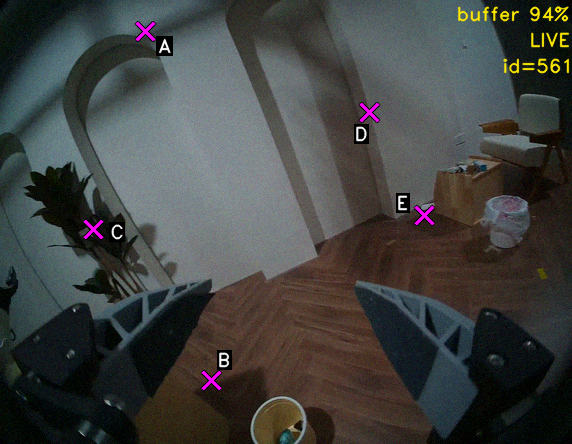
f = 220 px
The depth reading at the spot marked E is 1.8 m.
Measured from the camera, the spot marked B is 1.1 m away.
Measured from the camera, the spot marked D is 1.6 m away.
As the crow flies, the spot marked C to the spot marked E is 2.6 m.
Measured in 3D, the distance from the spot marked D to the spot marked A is 1.7 m.
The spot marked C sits 1.3 m from the camera.
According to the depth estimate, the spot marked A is 1.1 m from the camera.
